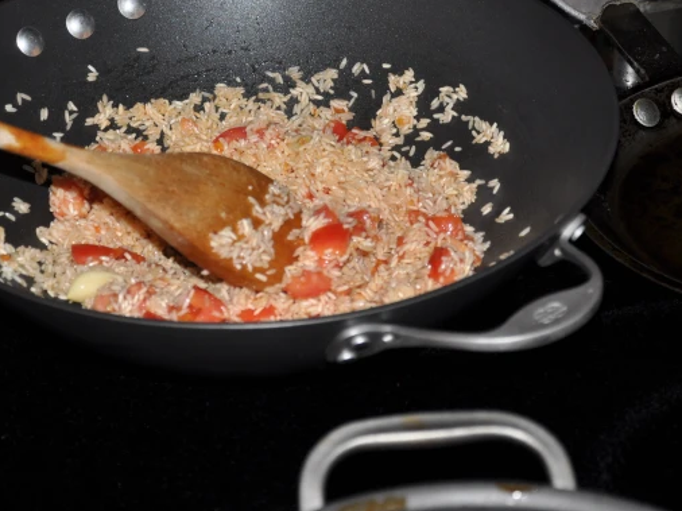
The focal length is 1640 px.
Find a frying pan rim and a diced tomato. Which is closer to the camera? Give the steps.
Frying pan rim: at (274, 324), depth: about 68.7 cm
Diced tomato: at (101, 254), depth: about 84.2 cm
Compare the depths: 68.7 < 84.2
Closer to the camera: frying pan rim
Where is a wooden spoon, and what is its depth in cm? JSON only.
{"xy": [148, 188], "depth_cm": 80.9}
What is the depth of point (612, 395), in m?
0.769
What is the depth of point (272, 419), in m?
0.773
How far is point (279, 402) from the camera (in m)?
0.782
